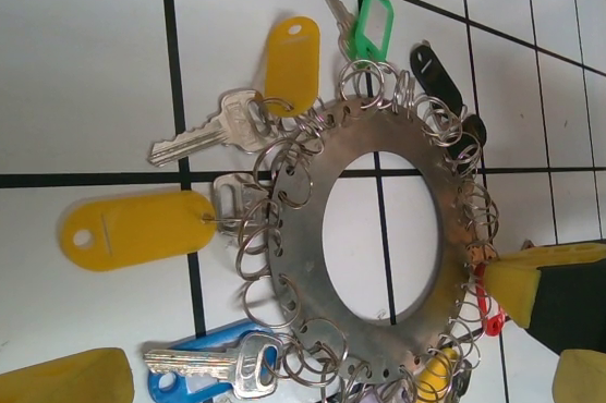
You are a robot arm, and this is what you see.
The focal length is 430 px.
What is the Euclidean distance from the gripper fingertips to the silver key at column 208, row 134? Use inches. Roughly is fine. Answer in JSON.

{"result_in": 4}

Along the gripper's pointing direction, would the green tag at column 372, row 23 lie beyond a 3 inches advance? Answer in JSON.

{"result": true}

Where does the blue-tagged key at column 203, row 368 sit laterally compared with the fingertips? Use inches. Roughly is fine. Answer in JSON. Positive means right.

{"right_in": -2}

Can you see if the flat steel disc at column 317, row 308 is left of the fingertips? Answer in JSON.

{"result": true}

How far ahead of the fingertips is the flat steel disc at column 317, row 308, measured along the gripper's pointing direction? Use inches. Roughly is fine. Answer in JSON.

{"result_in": 3}

